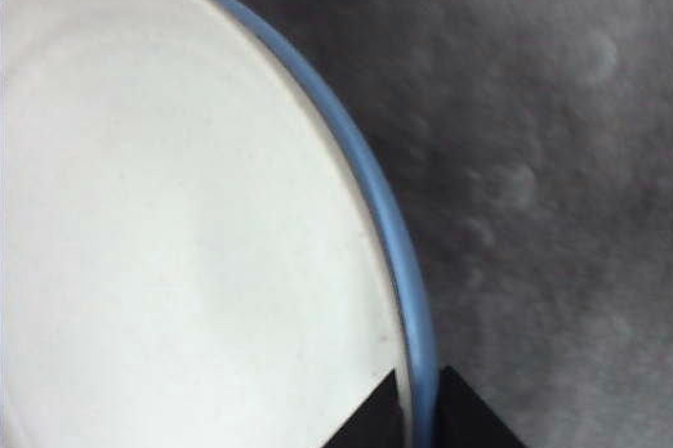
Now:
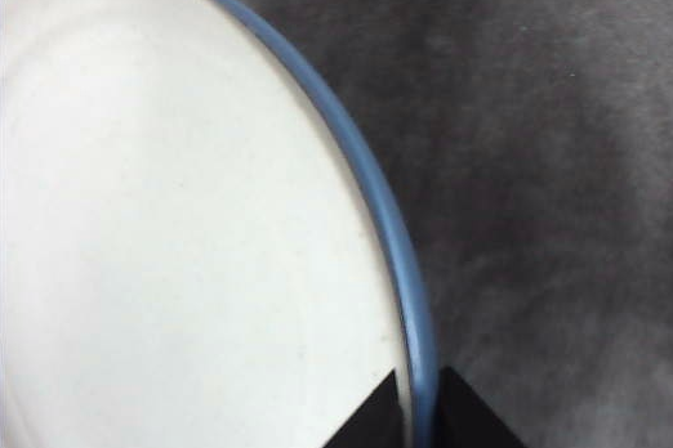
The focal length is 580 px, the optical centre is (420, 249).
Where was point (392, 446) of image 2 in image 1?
on the gripper
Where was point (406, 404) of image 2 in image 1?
on the gripper
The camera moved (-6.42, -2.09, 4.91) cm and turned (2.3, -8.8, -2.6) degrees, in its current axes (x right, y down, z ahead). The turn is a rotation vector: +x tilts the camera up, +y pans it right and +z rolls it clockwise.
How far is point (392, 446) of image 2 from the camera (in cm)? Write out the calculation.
Same point in image 1: it moves with the camera, so can't triangulate
Estimated depth ≈ 9.3 cm
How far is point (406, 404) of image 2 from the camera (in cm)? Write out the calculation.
Same point in image 1: it moves with the camera, so can't triangulate
Estimated depth ≈ 10.6 cm
